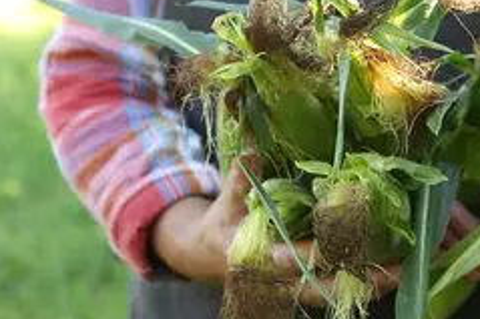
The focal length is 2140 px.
[request] Compute the norm of the vector from the surface at (127, 183) to the shirt sleeve at (117, 75). Use a full sentence.
[reply] From the surface at (127, 183) to the shirt sleeve at (117, 75) it is 0.3 ft.
[request] Which sits further from the lens, the corn leaf at (420, 275) or the shirt sleeve at (117, 75)? Use a full sentence.
[reply] Comparing the shirt sleeve at (117, 75) with the corn leaf at (420, 275), the object at greater depth is the shirt sleeve.
[request] How far would I have to move to get from the shirt cuff at (151, 209) to the corn leaf at (420, 275) in a straight line? Use a full sentence.
[reply] The vector from the shirt cuff at (151, 209) to the corn leaf at (420, 275) has a length of 1.0 ft.
[request] Distance from the surface at (167, 263) to the surface at (340, 221)? Use a full sentence.
[reply] In the real scene, the surface at (340, 221) and the surface at (167, 263) are separated by 1.2 ft, point to point.
